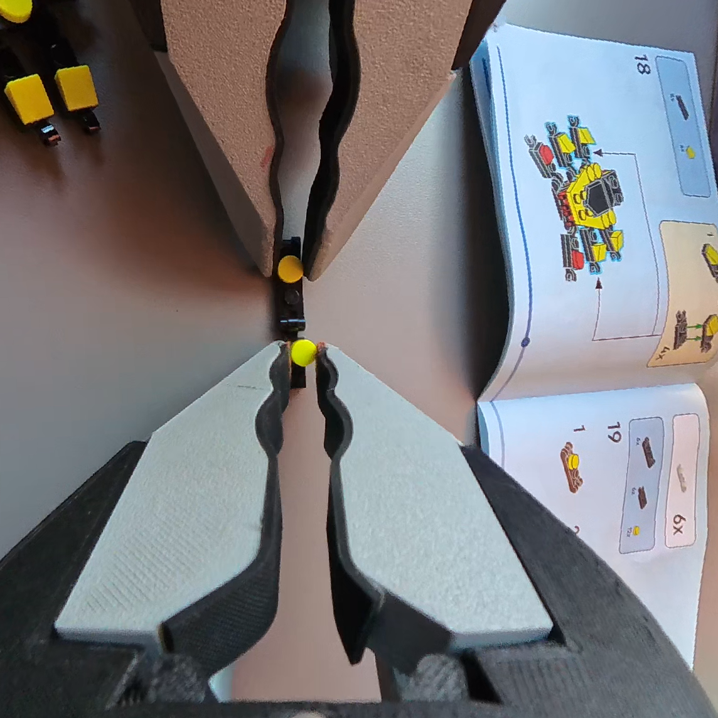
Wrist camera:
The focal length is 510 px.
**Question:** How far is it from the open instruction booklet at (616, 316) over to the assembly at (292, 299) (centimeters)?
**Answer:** Looks like 11.1 centimeters.

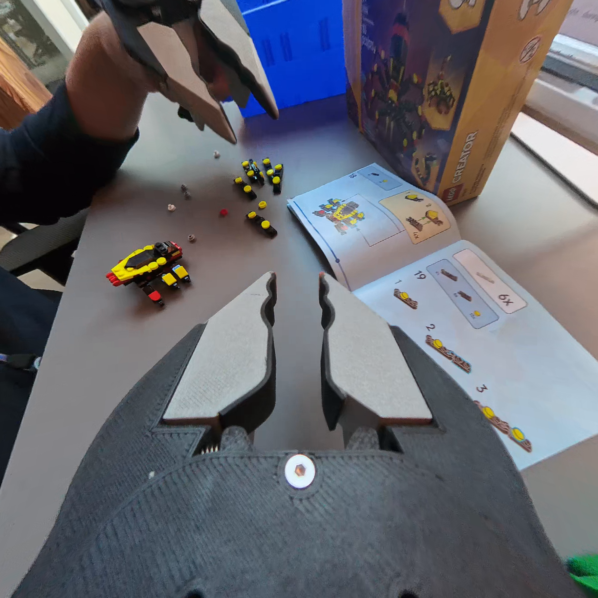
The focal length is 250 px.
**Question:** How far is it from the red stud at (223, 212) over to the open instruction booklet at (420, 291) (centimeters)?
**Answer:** Looks like 21.5 centimeters.

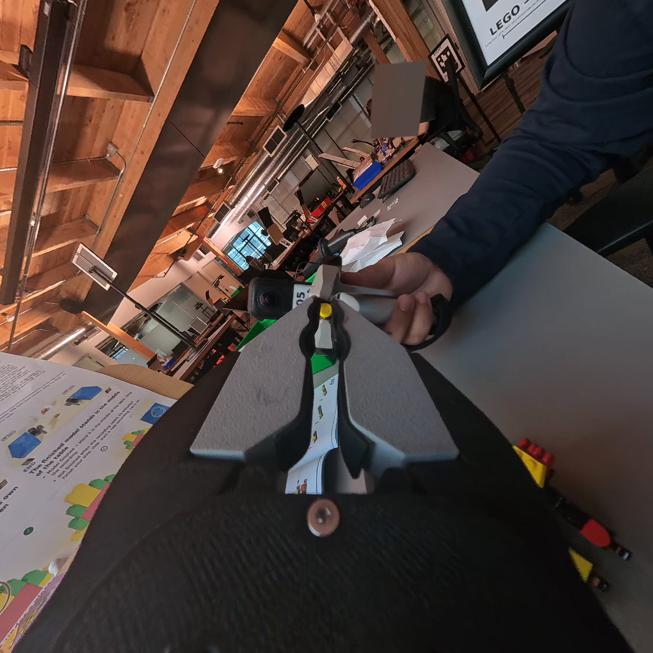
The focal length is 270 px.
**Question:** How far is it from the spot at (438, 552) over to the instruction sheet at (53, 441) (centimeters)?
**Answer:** Looks like 44.9 centimeters.

